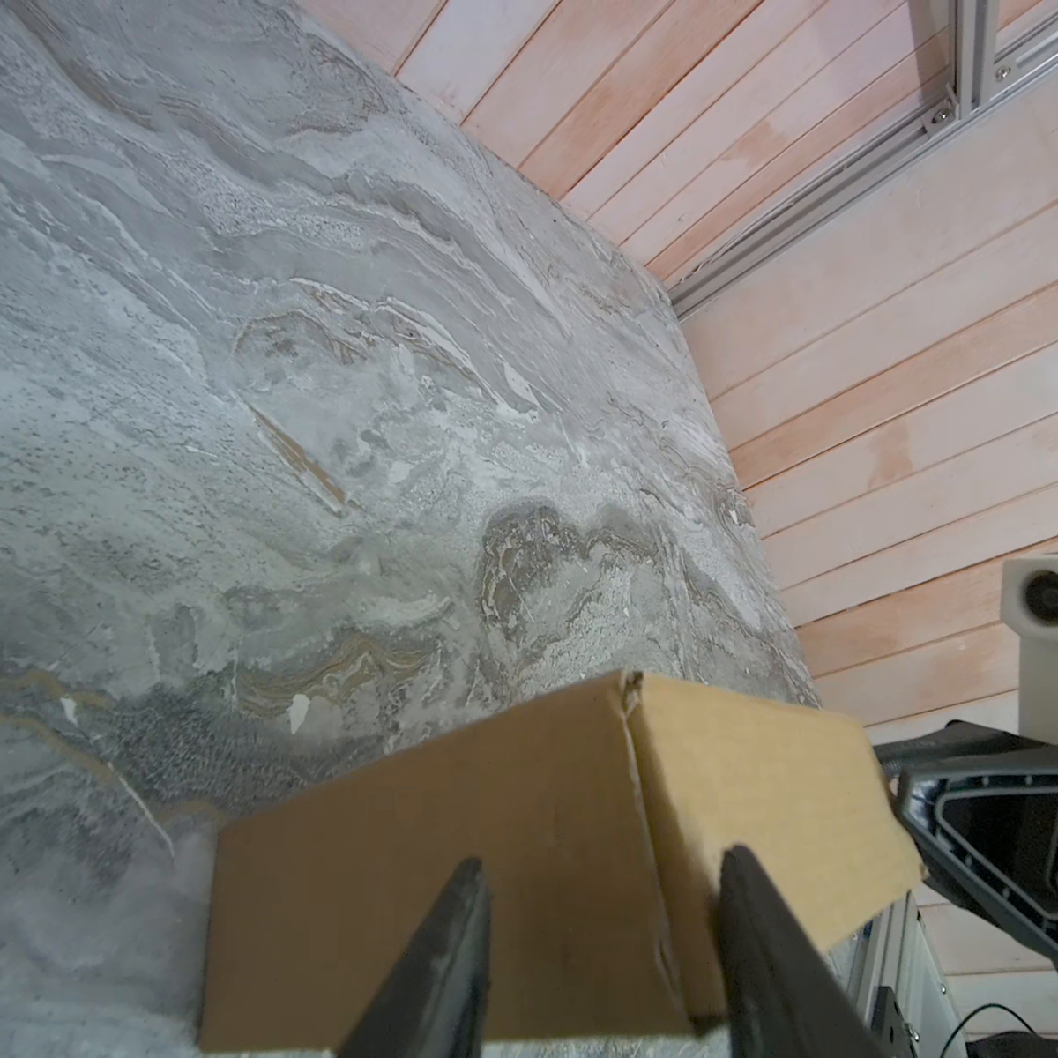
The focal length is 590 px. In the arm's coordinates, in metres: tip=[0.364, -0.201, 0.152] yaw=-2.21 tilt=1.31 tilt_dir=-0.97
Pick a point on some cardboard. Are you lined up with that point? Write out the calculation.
Cardboard: at (599, 791)
Where the gripper would land if lowered straight down: (605, 876)
Gap right in the image ≈ -0.003 m
Gap up in the image ≈ 0.011 m
Image right, in the arm's axes = (cos(yaw), sin(yaw)) = (cos(-2.21), sin(-2.21)) = (-0.597, -0.803)
Image up, in the arm's axes = (-sin(yaw), cos(yaw)) = (0.803, -0.597)
Move = gap right × image right + gap up × image up = -0.003 × (-0.597, -0.803) + 0.011 × (0.803, -0.597) = (0.011, -0.004) m
Target = tip + move = (0.364, -0.201) + (0.011, -0.004) = (0.375, -0.205) m
Length of the move = √(0.011² + (-0.004)²) = 0.012 m
Lined up (within 0.02 m)? 0.012 < 0.02, so yes
